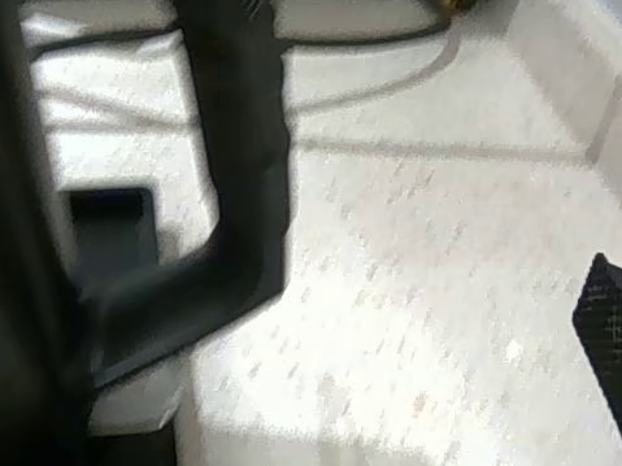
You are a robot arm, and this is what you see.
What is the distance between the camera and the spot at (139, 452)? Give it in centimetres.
24.6 centimeters
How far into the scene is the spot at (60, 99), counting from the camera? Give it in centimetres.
38.8 centimeters
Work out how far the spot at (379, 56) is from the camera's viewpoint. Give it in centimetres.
45.1 centimeters
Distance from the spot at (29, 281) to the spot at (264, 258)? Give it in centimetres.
5.6 centimeters
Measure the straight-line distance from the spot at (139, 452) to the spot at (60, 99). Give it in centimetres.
20.2 centimeters
